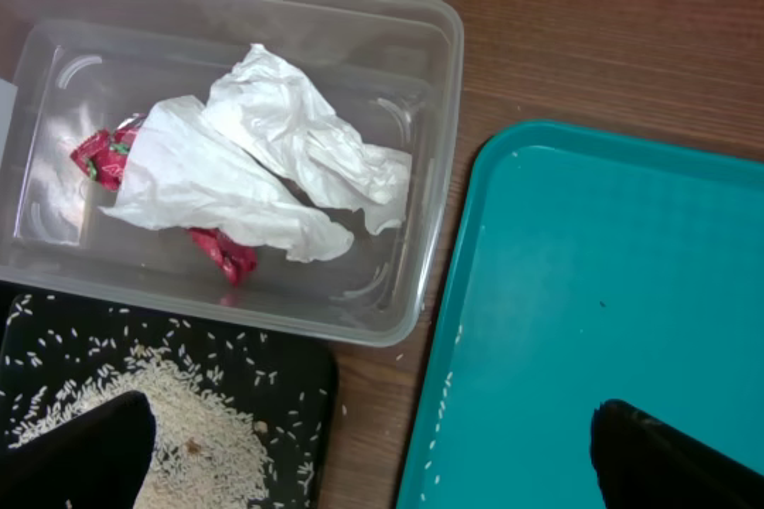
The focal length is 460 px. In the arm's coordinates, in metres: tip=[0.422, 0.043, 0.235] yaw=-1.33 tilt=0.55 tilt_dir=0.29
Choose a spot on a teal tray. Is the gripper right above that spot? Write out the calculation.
Teal tray: pixel (635, 287)
Spot straight below the gripper: (381, 348)
Gap right in the image ≈ 0.179 m
Gap up in the image ≈ 0.033 m
Image right, in the arm's axes = (cos(yaw), sin(yaw)) = (cos(-1.33), sin(-1.33)) = (0.238, -0.971)
Image up, in the arm's axes = (-sin(yaw), cos(yaw)) = (0.971, 0.238)
Move = gap right × image right + gap up × image up = 0.179 × (0.238, -0.971) + 0.033 × (0.971, 0.238) = (0.075, -0.166) m
Target = tip + move = (0.422, 0.043) + (0.075, -0.166) = (0.497, -0.123) m
Length of the move = √(0.075² + (-0.166)²) = 0.182 m
Lined up (within 0.02 m)? 0.182 ≥ 0.02, so no
